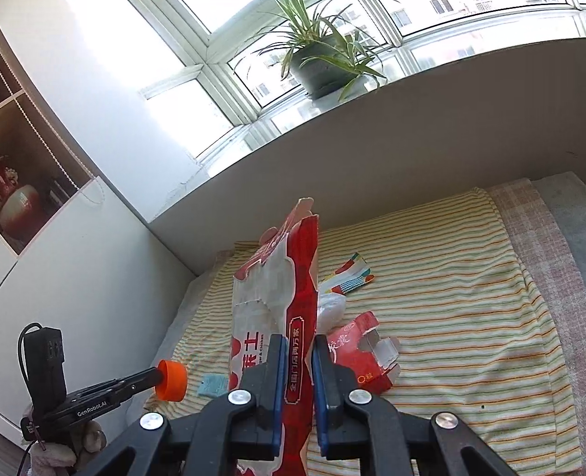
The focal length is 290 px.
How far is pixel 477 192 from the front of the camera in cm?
34.3

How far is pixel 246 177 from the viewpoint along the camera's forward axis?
0.51m

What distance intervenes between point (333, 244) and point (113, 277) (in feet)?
1.70

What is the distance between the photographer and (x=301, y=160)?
1.480 feet

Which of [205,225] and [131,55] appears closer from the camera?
[205,225]

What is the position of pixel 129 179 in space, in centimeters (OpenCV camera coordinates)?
(-44.4, -17.0, 67.9)

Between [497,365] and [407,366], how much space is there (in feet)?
0.29

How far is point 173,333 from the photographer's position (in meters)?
0.56

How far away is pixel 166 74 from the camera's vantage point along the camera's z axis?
2.915 feet

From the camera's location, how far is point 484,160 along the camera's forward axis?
1.106ft

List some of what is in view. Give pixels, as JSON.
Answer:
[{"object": "red-white wrapper", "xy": [280, 307]}]

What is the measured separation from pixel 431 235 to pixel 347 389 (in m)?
0.31

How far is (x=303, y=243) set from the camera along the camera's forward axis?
0.13m

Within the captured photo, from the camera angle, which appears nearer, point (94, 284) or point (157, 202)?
point (94, 284)

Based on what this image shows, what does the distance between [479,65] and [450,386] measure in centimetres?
38.2

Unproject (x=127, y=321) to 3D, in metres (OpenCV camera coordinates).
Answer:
(-0.397, 0.189, 0.575)

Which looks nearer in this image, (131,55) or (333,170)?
(333,170)

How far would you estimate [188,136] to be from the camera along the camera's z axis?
94.1 centimetres
